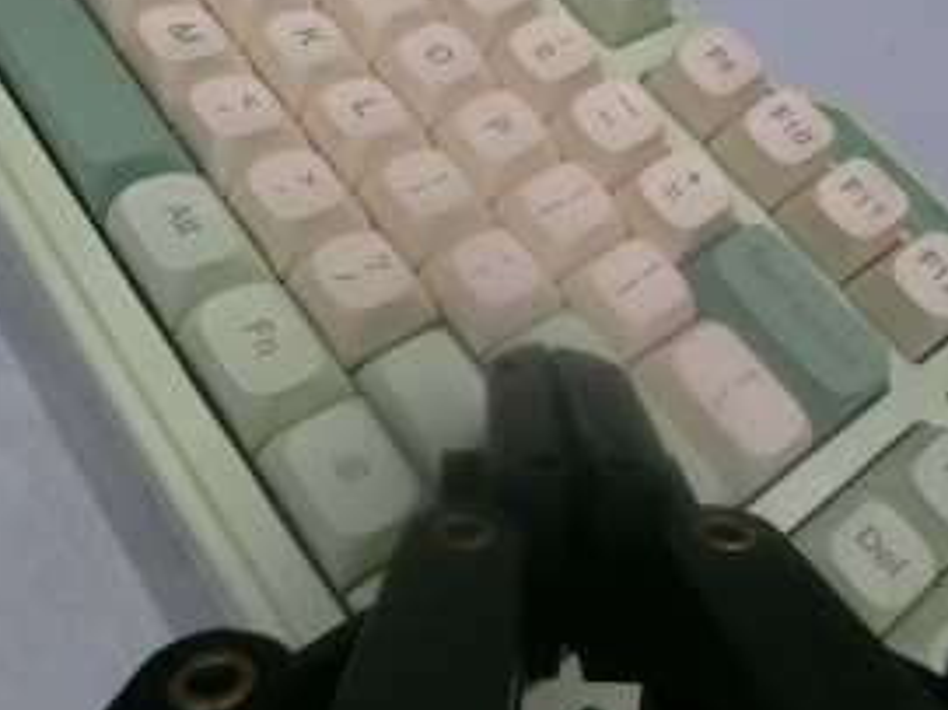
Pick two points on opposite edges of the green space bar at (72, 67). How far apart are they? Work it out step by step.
True size: about 1.7 cm
Edge pixels: (17, 103), (105, 46)
Size in pixels = sqrt((105 - 17)^2 + (103 - 46)^2) = 105 px
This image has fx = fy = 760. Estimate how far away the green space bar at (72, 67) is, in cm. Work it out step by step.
Depth = focal length * true size / size in pixels = 760 * 1.7 / 105 = 12.3 cm
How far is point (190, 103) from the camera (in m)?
0.12
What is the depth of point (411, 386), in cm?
10.9
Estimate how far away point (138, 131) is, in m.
0.12
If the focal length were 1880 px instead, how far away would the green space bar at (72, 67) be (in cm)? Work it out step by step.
Depth = focal length * true size / size in pixels = 1880 * 1.7 / 105 = 30.4 cm
